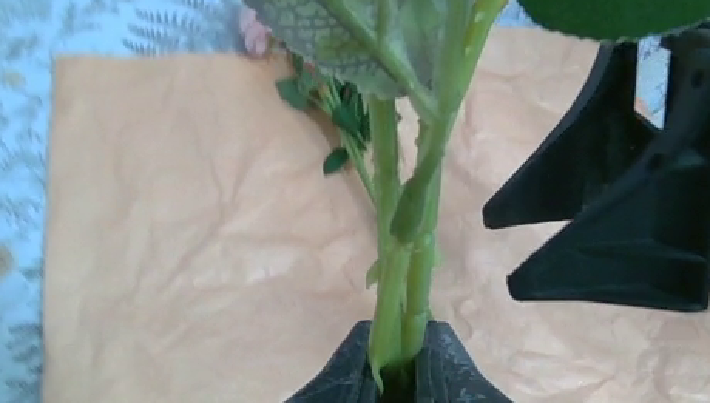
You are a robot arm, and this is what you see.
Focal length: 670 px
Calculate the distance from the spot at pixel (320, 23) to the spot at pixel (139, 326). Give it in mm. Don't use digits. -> Three hundred ninety-three millimetres.
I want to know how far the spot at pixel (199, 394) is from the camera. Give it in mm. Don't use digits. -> Four hundred sixteen millimetres.
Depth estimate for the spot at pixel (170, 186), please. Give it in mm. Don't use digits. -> Five hundred three millimetres.
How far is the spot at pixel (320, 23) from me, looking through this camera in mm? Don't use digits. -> Eighty-two millimetres.
